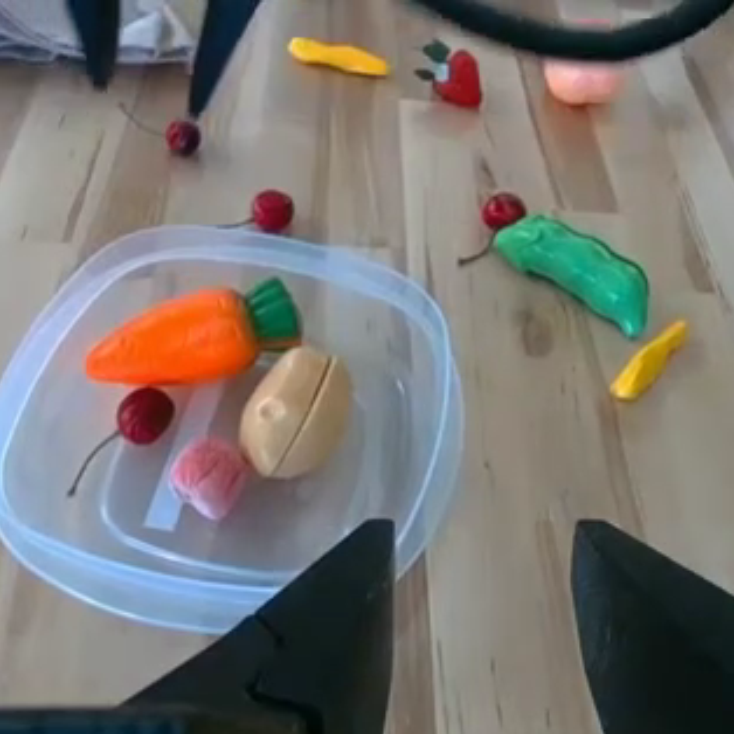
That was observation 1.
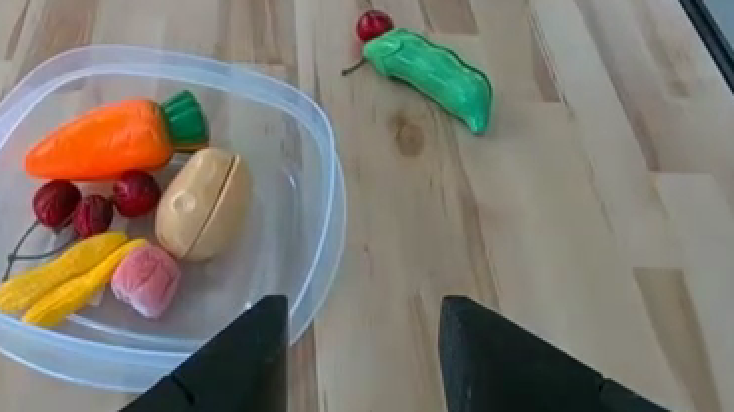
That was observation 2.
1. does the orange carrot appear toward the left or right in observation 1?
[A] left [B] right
A
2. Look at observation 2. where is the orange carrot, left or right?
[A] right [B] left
B
